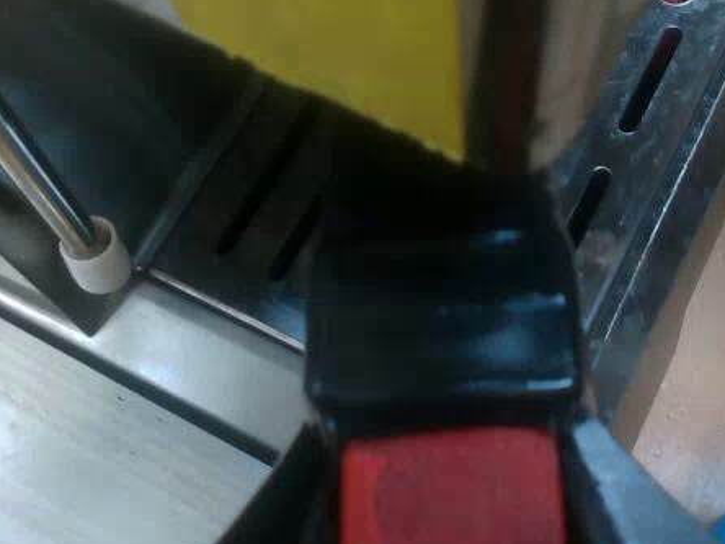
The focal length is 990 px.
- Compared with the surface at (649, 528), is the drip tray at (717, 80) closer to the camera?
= no
